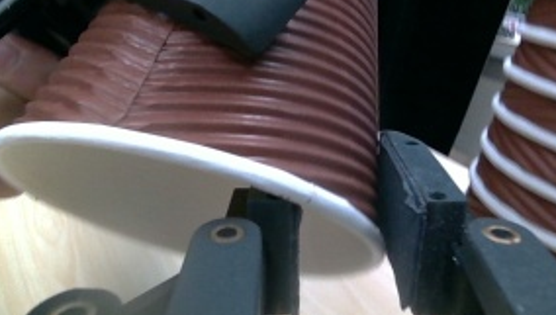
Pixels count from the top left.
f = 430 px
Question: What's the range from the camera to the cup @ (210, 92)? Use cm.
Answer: About 8.1 cm

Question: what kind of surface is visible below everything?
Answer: it's a pale, light wood-look surface.

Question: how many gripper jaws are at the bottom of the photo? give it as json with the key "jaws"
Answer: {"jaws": 2}

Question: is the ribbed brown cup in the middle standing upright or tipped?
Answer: it's tipped, with its open white-rimmed end facing down toward the camera.

